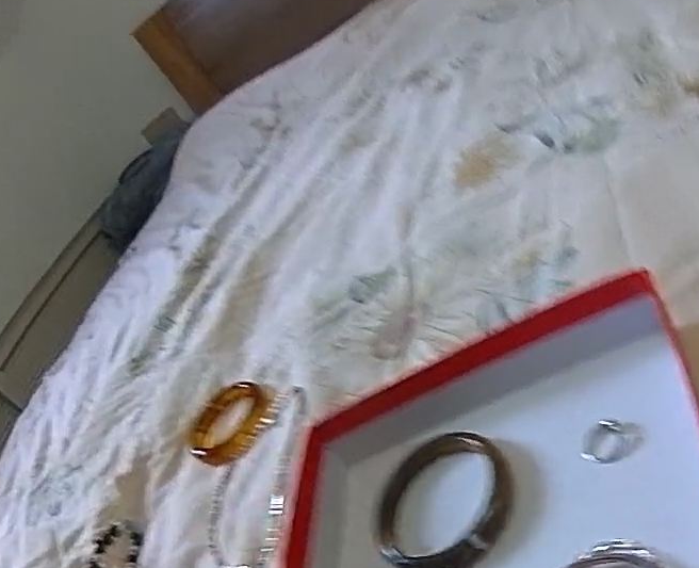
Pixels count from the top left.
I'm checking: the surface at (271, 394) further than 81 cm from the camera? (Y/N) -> N
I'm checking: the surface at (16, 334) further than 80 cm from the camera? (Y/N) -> Y
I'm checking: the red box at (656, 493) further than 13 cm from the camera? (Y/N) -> Y
